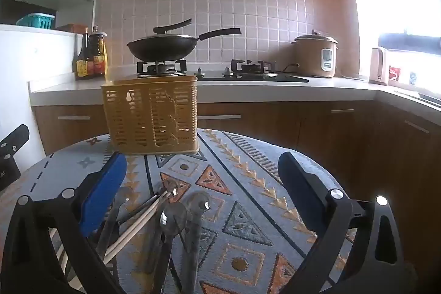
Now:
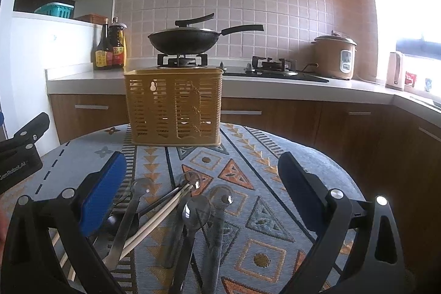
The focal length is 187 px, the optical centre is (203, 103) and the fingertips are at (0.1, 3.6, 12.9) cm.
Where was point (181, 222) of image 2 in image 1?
[160, 229]
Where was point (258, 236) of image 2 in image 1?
[235, 241]
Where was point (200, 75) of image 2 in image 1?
[175, 83]
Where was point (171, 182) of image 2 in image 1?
[149, 190]
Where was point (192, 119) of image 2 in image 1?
[169, 127]
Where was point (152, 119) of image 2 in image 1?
[130, 128]
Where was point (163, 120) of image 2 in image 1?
[141, 129]
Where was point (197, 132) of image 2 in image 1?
[174, 139]
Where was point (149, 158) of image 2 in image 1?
[129, 167]
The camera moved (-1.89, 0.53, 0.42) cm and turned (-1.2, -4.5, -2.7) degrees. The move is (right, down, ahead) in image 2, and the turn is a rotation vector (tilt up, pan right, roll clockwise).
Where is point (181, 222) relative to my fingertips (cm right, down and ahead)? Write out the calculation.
In image 1: (160, 229)
Lens distortion: too large to triangulate
Depth by eye ≈ 18.7 cm
Right of the camera ≈ -2.6 cm
Down from the camera ≈ 14.0 cm
Offset = (right, down, depth) - fingertips = (-2.6, 14.0, 18.7) - (0.1, 3.6, 12.9) = (-2.7, 10.4, 5.8) cm
Is that point where the fingertips would close? no
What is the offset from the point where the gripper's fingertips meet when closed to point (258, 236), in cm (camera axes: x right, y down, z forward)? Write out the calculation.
In image 1: (235, 241)
Lens distortion: too large to triangulate
Depth by eye ≈ 16.4 cm
Right of the camera ≈ 6.1 cm
Down from the camera ≈ 14.8 cm
Offset = (right, down, depth) - fingertips = (6.1, 14.8, 16.4) - (0.1, 3.6, 12.9) = (6.0, 11.2, 3.5) cm
Is that point where the fingertips would close? no
